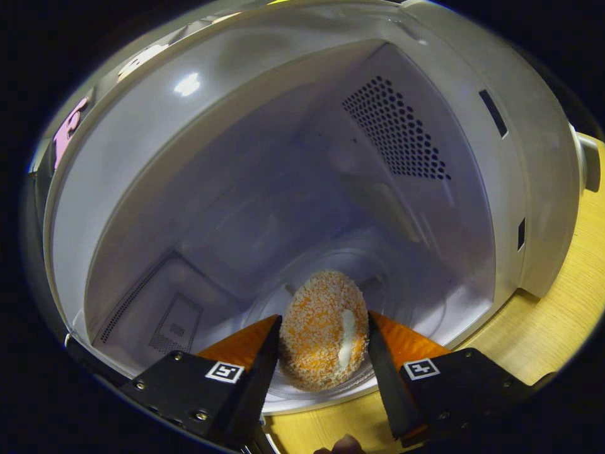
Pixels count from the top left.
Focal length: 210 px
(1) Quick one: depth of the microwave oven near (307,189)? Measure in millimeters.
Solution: about 284 mm
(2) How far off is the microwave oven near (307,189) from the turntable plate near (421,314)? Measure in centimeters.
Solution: about 23 cm
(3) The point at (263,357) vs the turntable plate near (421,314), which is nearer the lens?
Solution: the point at (263,357)
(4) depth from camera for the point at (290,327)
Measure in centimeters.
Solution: about 11 cm
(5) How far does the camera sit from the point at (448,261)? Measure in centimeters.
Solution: about 12 cm
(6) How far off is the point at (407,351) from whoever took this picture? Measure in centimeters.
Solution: about 7 cm
